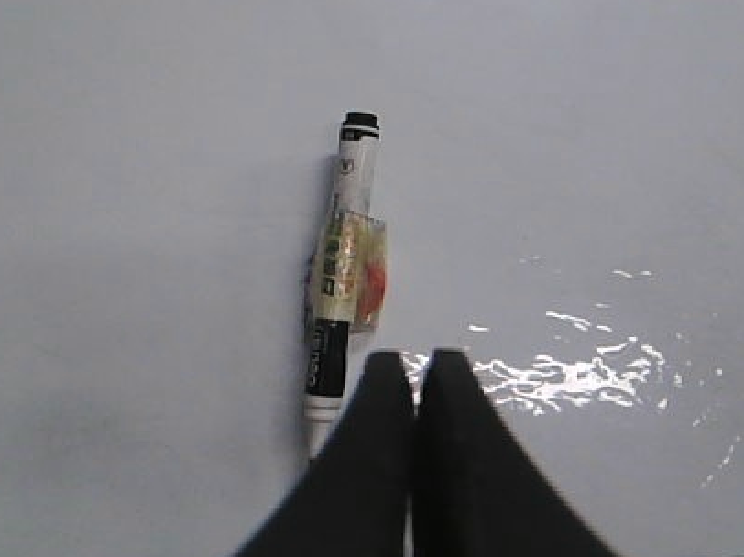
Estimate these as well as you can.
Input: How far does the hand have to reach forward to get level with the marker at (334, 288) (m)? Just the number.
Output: 0.200
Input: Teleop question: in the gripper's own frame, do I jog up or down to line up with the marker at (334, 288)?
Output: down
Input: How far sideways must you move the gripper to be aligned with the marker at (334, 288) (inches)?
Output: left 1.1
